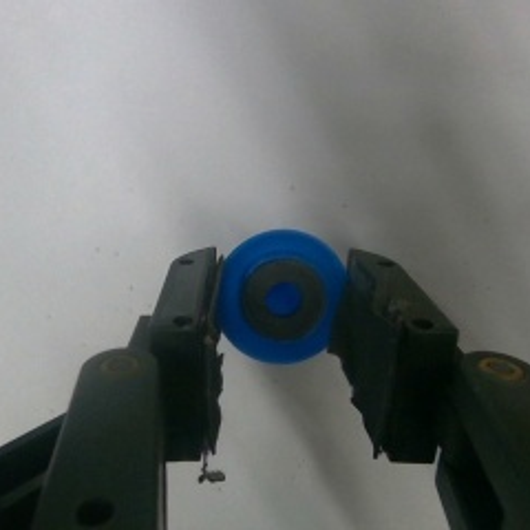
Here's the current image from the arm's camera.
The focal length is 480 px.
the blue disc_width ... 0.022m
